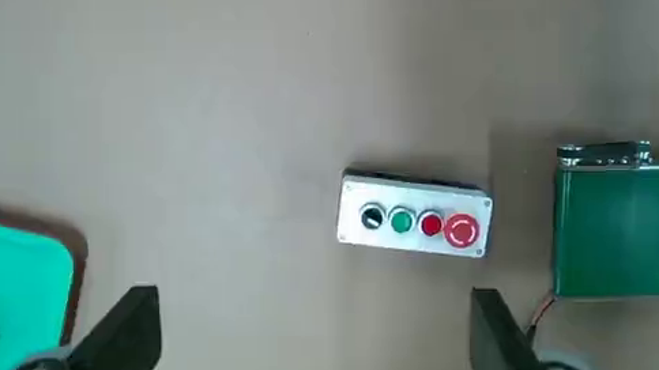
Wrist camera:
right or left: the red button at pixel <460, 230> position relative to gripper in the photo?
right
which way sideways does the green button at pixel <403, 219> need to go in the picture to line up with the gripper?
left
